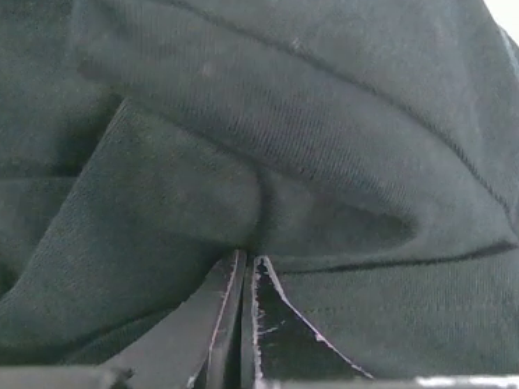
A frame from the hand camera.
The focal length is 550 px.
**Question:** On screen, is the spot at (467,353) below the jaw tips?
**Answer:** yes

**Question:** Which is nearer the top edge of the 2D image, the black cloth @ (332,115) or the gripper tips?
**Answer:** the black cloth @ (332,115)

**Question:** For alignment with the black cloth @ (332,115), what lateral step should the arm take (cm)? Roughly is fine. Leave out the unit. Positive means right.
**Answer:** 2

